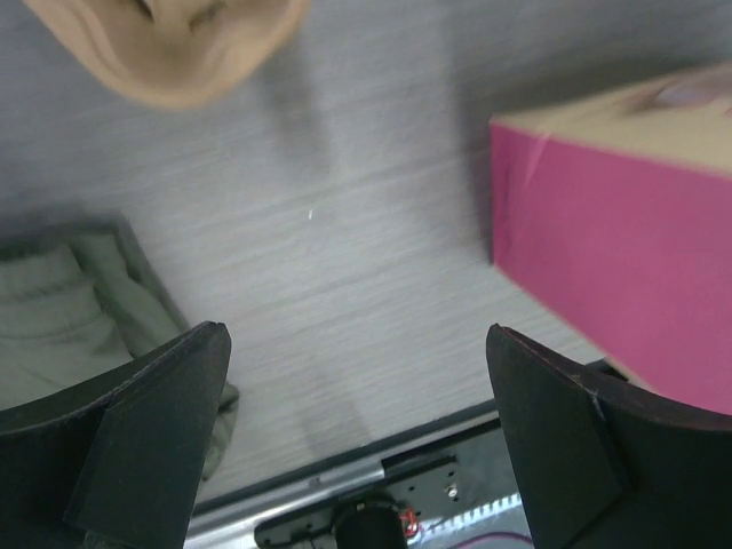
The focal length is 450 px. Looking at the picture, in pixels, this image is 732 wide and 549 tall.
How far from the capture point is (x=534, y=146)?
0.243 m

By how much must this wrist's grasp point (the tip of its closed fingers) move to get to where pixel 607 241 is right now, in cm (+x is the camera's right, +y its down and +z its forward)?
(11.6, -3.5, 5.9)

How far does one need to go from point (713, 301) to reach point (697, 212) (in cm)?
3.3

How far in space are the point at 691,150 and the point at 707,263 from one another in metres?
0.043

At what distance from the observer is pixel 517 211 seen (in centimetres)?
27.8

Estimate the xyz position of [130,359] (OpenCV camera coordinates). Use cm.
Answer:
(-14.5, 5.1, 27.4)

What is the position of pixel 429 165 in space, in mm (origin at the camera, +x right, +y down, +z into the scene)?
(41, -73, 295)

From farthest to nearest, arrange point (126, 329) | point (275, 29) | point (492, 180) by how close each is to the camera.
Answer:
point (492, 180) → point (126, 329) → point (275, 29)

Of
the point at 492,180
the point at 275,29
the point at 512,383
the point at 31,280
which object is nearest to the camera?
the point at 512,383

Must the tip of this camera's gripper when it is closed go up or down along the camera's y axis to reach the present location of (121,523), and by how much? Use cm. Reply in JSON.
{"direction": "down", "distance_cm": 2.8}

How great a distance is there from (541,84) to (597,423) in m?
0.266

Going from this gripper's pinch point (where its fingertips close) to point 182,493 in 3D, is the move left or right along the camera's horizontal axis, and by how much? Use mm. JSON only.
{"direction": "left", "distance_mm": 43}

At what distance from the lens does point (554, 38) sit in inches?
10.90

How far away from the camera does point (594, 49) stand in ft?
0.938

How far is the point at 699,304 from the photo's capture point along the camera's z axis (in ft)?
0.553

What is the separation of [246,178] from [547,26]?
206mm

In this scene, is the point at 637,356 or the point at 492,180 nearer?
the point at 637,356

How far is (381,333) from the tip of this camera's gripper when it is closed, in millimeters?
199

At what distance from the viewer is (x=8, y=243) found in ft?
0.838

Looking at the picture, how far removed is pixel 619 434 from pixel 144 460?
9.0 centimetres

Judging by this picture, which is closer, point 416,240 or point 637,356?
point 637,356

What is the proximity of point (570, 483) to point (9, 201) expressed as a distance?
0.977 ft

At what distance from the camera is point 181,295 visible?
0.966ft

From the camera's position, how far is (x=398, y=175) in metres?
0.293

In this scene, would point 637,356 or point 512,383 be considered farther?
point 637,356

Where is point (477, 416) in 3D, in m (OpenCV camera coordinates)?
(0.103, 0.131, 0.419)

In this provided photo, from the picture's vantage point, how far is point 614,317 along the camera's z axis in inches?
8.54
